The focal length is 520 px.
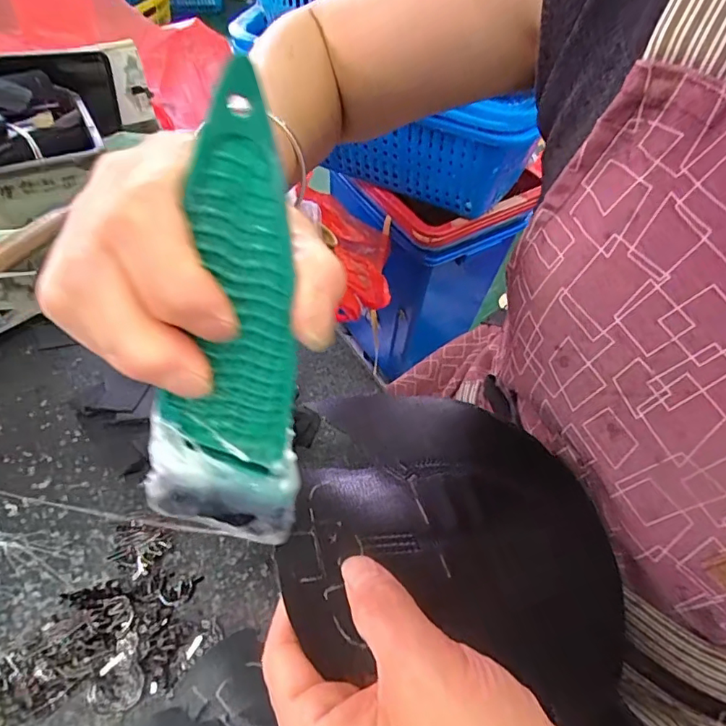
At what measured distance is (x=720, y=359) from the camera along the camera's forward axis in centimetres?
19.0

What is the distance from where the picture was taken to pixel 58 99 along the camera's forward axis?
473mm

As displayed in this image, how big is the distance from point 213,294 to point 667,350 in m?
0.173

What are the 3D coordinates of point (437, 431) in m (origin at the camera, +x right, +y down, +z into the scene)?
(0.038, 0.035, 0.266)

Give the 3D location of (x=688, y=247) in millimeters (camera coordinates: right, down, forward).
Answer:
(121, -43, 193)

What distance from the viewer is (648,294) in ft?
0.670

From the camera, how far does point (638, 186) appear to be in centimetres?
20.3

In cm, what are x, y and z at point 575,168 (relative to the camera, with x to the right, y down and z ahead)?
(9.0, -8.2, 22.0)

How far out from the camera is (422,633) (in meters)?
0.156

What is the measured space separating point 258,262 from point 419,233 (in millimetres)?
741

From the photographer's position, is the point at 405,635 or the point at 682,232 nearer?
the point at 405,635

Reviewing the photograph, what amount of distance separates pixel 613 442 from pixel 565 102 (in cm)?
15.1

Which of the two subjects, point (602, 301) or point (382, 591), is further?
point (602, 301)

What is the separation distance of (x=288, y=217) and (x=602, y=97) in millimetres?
158

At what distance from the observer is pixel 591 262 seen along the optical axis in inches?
8.74

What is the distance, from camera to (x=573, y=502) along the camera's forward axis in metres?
0.263

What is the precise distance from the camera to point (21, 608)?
0.252 meters

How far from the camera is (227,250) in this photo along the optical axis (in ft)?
0.457

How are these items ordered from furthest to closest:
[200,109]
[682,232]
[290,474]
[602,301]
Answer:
[200,109] → [602,301] → [682,232] → [290,474]

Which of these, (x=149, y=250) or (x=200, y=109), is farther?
(x=200, y=109)

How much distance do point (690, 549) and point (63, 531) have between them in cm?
29.7

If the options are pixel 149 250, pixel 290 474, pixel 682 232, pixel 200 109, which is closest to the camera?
pixel 149 250

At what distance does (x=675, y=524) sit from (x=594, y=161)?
0.151 meters
